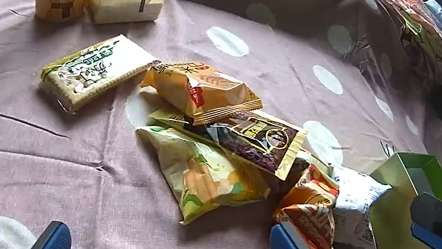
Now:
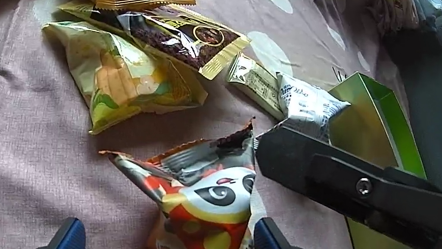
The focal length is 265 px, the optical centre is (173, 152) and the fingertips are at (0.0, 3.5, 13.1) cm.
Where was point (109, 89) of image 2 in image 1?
[196, 191]
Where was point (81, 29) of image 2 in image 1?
[170, 136]
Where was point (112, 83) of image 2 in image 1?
[198, 185]
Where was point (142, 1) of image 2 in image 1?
[224, 113]
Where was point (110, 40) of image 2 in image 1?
[194, 148]
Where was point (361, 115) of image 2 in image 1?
[401, 192]
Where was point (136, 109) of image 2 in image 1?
[216, 205]
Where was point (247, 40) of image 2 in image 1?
[303, 133]
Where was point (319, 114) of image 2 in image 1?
[361, 202]
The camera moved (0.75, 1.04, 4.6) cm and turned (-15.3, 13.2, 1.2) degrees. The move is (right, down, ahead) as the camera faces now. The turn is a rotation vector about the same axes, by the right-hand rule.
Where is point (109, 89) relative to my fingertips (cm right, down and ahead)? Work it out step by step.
Match in image 1: (196, 191)
Lens distortion: too large to triangulate
Estimated depth ≈ 13.1 cm
Right of the camera ≈ -3.3 cm
Down from the camera ≈ -3.2 cm
From the fingertips = (right, down, depth) − fingertips = (-3.3, -3.2, 13.1) − (0.0, 3.5, 13.1) = (-3.3, -6.7, 0.0) cm
Between the fingers? no
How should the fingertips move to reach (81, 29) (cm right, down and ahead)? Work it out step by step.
Match in image 1: (170, 136)
Lens distortion: too large to triangulate
Estimated depth ≈ 14.2 cm
Right of the camera ≈ -5.6 cm
Down from the camera ≈ -7.5 cm
From the fingertips = (right, down, depth) − fingertips = (-5.6, -7.5, 14.2) − (0.0, 3.5, 13.1) = (-5.6, -11.0, 1.1) cm
Between the fingers? no
